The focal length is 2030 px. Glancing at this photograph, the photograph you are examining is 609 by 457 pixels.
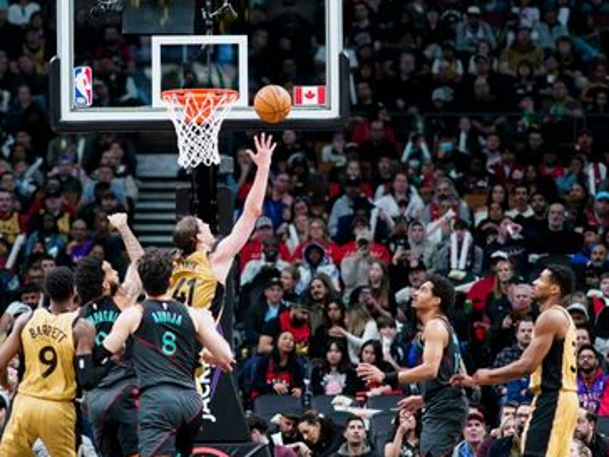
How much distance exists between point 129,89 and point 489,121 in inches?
183

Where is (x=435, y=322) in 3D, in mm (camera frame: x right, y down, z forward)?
(927, 662, 14425)

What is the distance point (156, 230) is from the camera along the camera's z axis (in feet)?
82.5

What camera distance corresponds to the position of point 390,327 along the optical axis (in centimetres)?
2024

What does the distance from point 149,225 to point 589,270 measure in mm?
5914

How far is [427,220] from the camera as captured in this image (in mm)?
23621

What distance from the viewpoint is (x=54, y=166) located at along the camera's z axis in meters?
25.0

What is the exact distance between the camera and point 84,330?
13786mm

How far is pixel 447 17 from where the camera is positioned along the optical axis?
93.8 feet

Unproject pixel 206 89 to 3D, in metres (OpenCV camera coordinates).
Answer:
(-0.76, -1.07, 15.63)

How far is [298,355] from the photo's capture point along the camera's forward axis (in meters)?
19.9

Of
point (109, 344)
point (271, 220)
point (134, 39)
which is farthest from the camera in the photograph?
point (134, 39)

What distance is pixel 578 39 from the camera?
93.7 ft

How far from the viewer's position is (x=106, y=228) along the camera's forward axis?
23.0 metres

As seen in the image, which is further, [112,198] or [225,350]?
[112,198]

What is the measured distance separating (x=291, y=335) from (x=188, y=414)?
6.82 meters

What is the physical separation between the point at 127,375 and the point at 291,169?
11.2 meters

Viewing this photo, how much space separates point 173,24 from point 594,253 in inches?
308

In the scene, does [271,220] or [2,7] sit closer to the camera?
[271,220]

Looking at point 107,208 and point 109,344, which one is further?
point 107,208

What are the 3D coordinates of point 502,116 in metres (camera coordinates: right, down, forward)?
(2.51, -1.42, 25.87)

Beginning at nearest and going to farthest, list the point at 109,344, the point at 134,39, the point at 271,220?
the point at 109,344
the point at 271,220
the point at 134,39

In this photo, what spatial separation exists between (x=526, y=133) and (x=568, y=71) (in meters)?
2.14
